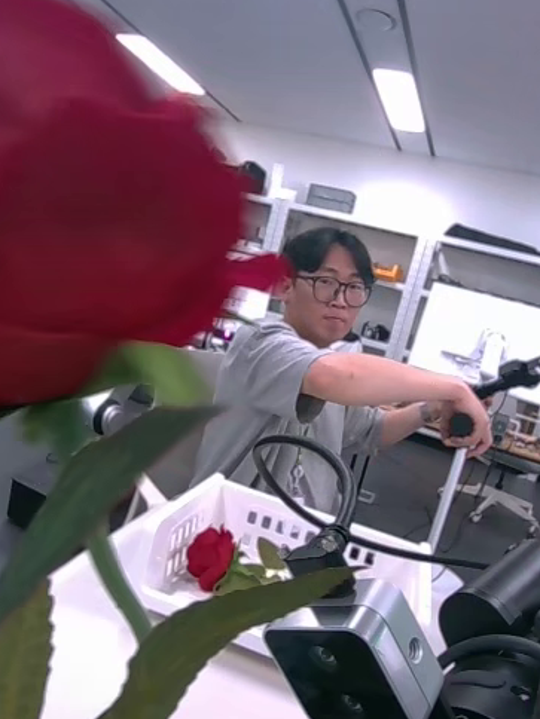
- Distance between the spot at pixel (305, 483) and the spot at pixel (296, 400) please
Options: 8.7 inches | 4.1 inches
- 8.7 inches
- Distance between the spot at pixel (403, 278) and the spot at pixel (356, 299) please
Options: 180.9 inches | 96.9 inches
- 180.9 inches
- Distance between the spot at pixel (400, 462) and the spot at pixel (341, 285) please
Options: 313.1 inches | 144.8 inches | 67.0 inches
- 144.8 inches
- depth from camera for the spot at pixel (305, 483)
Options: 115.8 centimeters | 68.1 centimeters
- 115.8 centimeters
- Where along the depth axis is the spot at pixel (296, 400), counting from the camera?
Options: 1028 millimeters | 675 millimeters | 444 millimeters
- 1028 millimeters
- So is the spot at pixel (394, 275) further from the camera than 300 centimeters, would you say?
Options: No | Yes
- Yes
